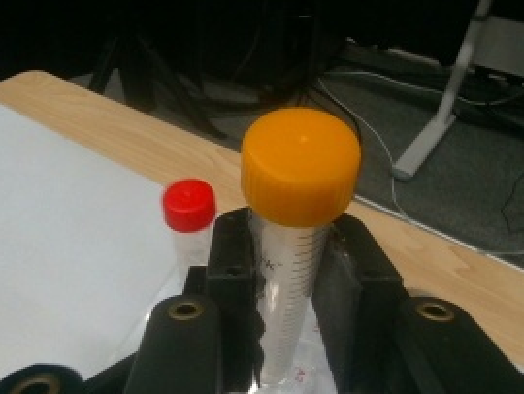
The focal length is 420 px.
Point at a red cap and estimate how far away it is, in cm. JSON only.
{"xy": [189, 200], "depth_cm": 15.9}
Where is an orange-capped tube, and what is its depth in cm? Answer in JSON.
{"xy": [299, 144], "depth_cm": 6.1}
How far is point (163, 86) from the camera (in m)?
1.494
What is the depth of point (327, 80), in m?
1.777
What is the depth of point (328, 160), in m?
0.059
